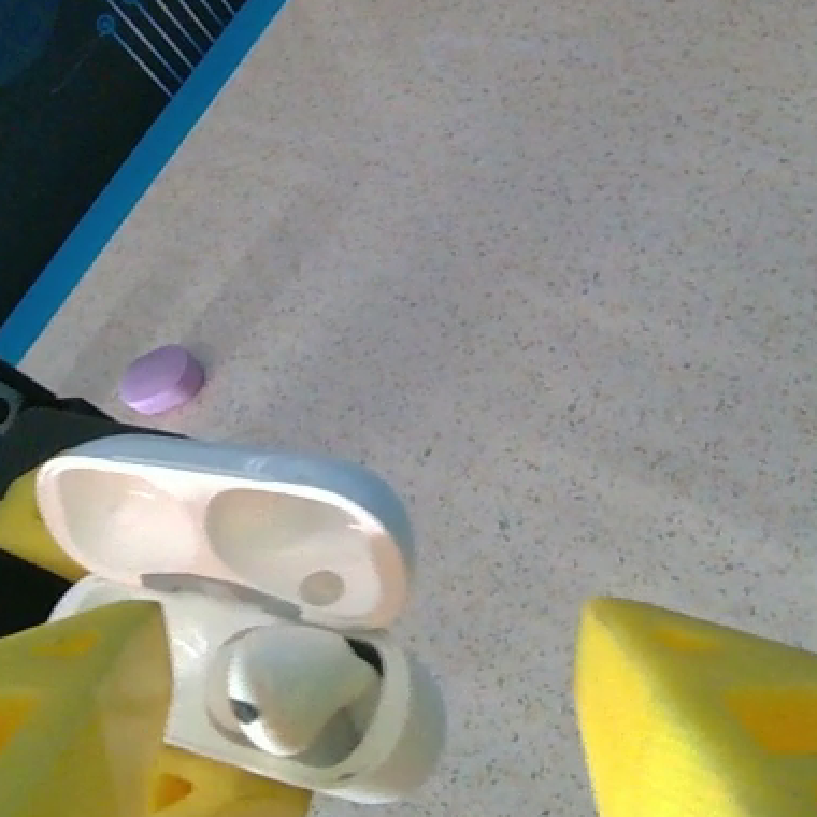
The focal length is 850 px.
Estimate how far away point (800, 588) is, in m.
0.361
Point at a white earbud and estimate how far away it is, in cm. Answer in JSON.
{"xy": [295, 676], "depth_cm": 10.0}
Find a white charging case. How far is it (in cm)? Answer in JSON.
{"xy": [237, 536], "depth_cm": 11.2}
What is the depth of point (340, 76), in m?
0.706
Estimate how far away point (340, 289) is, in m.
0.580
